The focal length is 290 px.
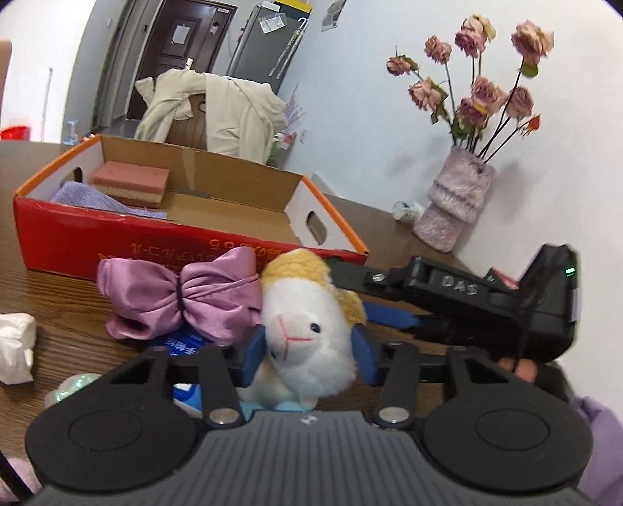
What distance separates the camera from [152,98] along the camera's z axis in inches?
32.35

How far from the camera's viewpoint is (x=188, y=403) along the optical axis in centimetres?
13.4

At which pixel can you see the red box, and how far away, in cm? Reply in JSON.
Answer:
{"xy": [156, 238], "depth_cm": 19.4}

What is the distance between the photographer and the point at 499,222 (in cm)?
56.6

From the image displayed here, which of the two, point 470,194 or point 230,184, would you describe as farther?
point 470,194

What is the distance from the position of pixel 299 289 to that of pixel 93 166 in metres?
0.33

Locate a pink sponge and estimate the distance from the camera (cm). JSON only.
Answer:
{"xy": [132, 183], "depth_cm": 29.9}

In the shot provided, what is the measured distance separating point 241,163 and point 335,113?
1205mm

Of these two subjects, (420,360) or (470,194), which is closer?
(420,360)

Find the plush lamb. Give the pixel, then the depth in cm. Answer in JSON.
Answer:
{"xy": [308, 343], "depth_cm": 13.8}

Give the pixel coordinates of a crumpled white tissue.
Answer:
(16, 348)

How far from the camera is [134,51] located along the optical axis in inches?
105.99

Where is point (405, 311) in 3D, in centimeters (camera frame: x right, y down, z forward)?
(8.6, 4.7, 25.3)

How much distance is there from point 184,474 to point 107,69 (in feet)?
12.84

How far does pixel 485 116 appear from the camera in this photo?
0.44m

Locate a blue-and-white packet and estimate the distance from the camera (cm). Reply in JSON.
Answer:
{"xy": [185, 343], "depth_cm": 16.3}

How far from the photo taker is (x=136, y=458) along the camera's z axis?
0.129 feet

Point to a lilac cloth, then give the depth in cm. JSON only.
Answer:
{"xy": [90, 199], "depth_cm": 21.4}

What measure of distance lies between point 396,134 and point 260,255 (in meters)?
0.91

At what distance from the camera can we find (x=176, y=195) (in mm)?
380

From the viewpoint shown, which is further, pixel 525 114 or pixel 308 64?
pixel 308 64

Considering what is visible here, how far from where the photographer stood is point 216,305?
0.531ft

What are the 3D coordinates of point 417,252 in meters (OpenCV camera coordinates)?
(0.218, -0.015, 0.564)
